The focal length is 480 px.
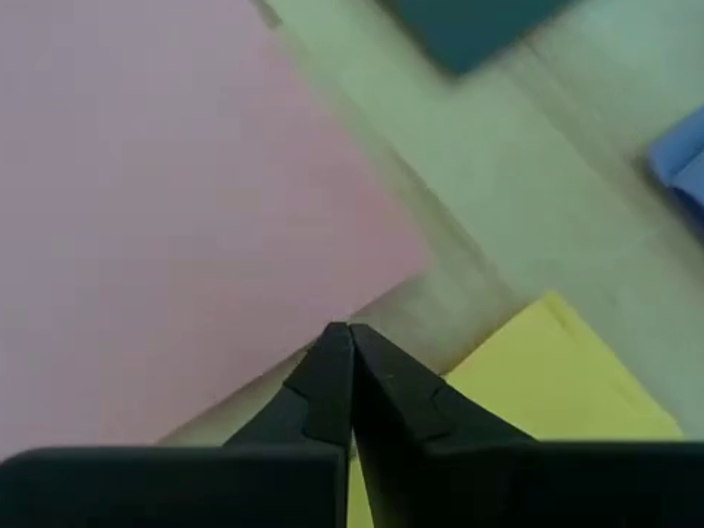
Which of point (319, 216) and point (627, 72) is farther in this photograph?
point (627, 72)

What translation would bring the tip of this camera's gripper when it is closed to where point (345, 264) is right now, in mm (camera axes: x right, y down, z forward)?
(-2, -19, 24)

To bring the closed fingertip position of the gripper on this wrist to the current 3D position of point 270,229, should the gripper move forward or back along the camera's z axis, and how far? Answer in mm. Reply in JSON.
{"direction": "forward", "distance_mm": 23}

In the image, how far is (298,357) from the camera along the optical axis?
0.128 metres

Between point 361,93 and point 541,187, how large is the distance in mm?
61

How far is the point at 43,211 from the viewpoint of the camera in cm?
12.5

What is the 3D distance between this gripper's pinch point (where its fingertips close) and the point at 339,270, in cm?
3.0

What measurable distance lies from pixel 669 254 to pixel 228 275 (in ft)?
0.422

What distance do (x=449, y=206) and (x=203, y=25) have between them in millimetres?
92

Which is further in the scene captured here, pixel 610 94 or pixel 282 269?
pixel 610 94

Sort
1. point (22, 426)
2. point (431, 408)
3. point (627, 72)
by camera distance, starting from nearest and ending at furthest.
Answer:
point (431, 408) → point (22, 426) → point (627, 72)

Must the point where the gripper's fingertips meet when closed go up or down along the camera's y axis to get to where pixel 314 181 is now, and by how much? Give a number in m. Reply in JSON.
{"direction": "up", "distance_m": 0.043}

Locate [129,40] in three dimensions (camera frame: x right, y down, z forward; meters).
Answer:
(-0.067, -0.067, 0.138)

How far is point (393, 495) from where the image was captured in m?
0.073

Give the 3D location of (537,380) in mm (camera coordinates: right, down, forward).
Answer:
(50, 32, 134)

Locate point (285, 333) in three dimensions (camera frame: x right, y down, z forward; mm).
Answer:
(-18, 19, 128)

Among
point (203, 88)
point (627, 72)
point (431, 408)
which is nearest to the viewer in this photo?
point (431, 408)

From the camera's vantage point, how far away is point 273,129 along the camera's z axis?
0.139 metres

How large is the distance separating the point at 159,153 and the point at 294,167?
39mm

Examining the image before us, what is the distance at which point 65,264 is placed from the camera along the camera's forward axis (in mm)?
123

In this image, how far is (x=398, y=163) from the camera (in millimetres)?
142

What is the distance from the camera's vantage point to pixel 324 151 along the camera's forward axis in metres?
0.140

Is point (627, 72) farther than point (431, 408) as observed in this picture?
Yes

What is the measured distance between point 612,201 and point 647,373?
50mm

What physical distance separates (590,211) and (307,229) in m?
0.084

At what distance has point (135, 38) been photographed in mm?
139

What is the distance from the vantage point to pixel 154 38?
0.458 ft
